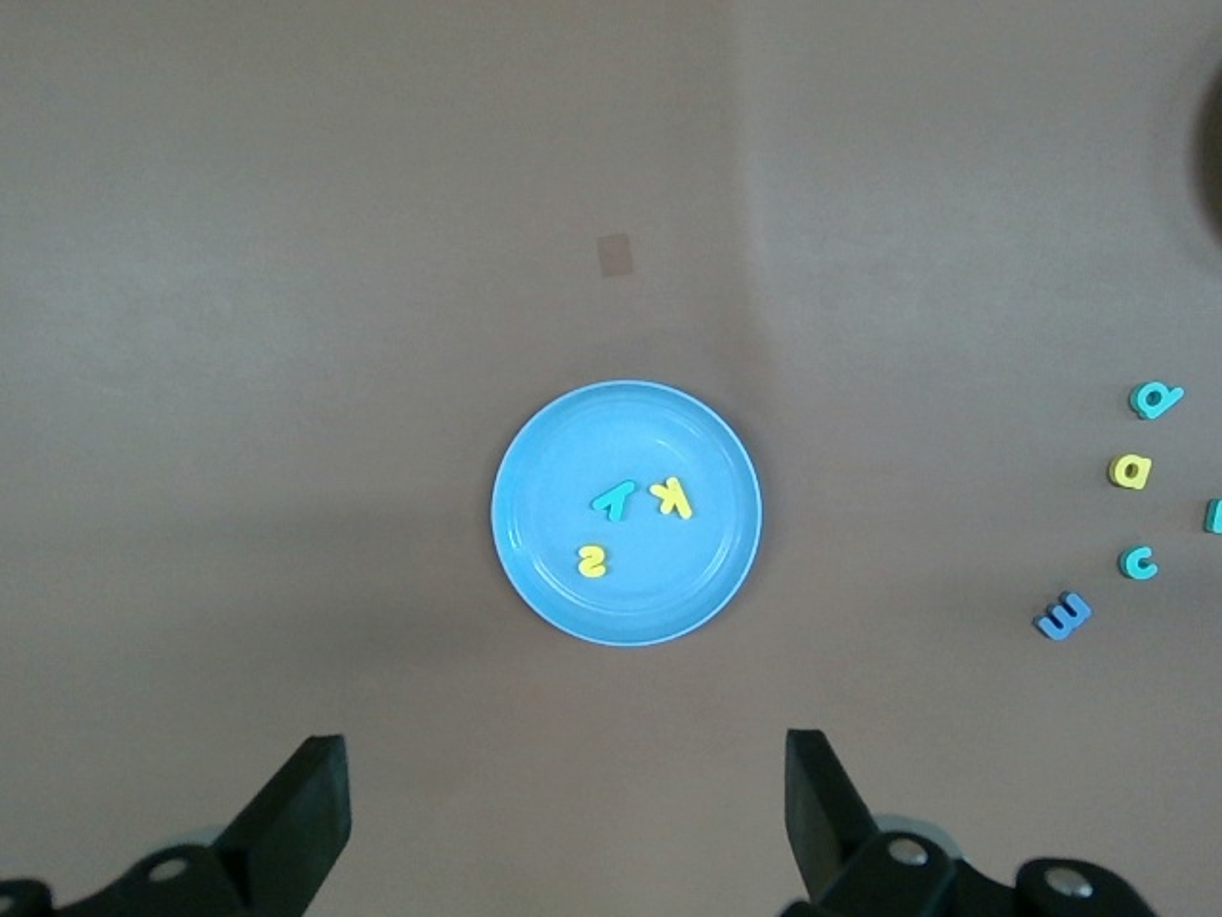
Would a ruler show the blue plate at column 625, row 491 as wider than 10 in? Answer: No.
